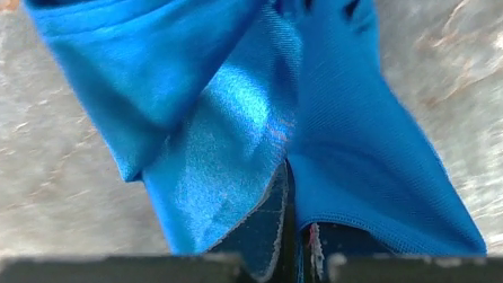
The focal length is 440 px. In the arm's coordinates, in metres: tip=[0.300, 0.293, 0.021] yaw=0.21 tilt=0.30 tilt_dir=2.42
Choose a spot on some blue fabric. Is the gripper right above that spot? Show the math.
Blue fabric: pixel (215, 53)
Where the gripper would land: (304, 158)
Gap right in the picture ≈ -0.026 m
Gap up in the picture ≈ 0.040 m
Picture right, in the arm's axes = (cos(yaw), sin(yaw)) = (cos(0.21), sin(0.21)) = (0.978, 0.208)
Picture up, in the arm's axes = (-sin(yaw), cos(yaw)) = (-0.208, 0.978)
Move = gap right × picture right + gap up × picture up = -0.026 × (0.978, 0.208) + 0.040 × (-0.208, 0.978) = (-0.034, 0.034) m
Target = tip + move = (0.300, 0.293) + (-0.034, 0.034) = (0.266, 0.327) m
Distance to move = √((-0.034)² + 0.034²) = 0.048 m
Lined up (within 0.02 m)? 0.048 ≥ 0.02, so no
